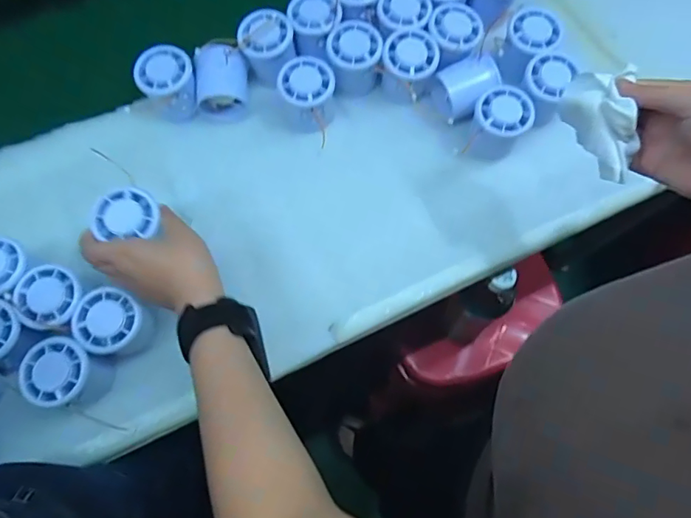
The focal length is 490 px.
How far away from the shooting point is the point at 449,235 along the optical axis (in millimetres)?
513

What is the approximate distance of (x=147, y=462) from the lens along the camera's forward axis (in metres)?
0.46

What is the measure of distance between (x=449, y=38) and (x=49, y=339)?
46.7 cm

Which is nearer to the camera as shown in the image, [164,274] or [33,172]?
[164,274]

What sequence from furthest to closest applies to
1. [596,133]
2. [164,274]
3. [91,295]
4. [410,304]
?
[410,304] > [91,295] > [164,274] > [596,133]

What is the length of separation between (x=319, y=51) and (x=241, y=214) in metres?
0.19

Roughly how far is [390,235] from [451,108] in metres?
0.14

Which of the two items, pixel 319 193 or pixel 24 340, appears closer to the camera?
pixel 24 340

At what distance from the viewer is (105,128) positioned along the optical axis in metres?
0.53

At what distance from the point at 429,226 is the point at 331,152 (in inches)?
5.18

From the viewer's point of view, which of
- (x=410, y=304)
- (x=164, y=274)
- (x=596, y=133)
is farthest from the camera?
(x=410, y=304)

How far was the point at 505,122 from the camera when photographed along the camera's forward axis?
0.48 meters

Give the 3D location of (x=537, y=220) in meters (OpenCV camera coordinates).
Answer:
(0.200, -0.040, 0.514)

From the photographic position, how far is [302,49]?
523 millimetres

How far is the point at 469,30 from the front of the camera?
1.661 feet

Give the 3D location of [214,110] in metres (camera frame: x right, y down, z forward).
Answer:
(-0.141, -0.160, 0.531)

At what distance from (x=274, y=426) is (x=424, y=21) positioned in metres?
0.42

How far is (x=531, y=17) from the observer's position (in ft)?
1.68

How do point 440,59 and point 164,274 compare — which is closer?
point 164,274

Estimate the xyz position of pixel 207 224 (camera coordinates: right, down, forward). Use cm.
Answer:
(-14.4, -3.6, 51.5)

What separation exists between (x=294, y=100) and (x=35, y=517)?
1.296ft

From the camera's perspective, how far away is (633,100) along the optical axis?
32.1cm

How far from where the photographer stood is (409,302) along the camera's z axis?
491mm
